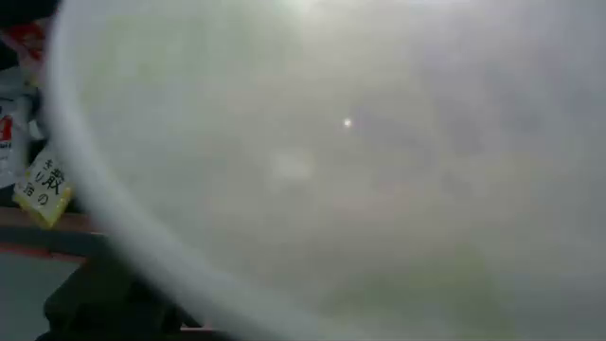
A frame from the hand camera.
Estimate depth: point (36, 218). About 43.8 cm
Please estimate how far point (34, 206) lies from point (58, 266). About 80.1 cm
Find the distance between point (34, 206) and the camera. About 44.2 cm
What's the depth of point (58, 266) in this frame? About 105.0 cm
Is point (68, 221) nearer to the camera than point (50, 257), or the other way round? Point (68, 221)
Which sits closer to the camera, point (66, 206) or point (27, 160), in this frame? Point (66, 206)
